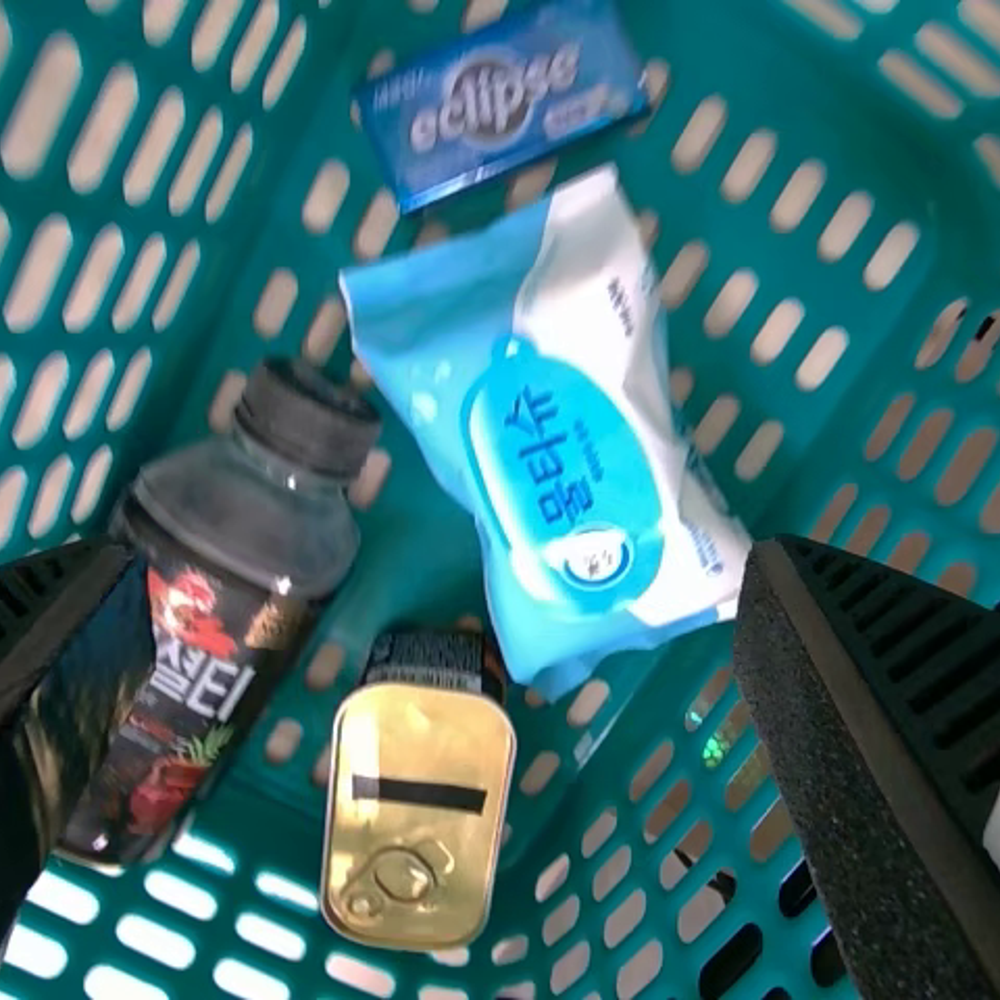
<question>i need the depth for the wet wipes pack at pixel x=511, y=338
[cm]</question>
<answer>21.0 cm</answer>
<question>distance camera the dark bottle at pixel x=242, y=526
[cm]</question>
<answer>21.9 cm</answer>
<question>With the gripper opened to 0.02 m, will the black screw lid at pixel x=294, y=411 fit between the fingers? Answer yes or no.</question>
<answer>No</answer>
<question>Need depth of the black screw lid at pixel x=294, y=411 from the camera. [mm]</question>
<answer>218 mm</answer>
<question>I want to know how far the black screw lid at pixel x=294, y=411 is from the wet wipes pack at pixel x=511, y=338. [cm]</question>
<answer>6.1 cm</answer>
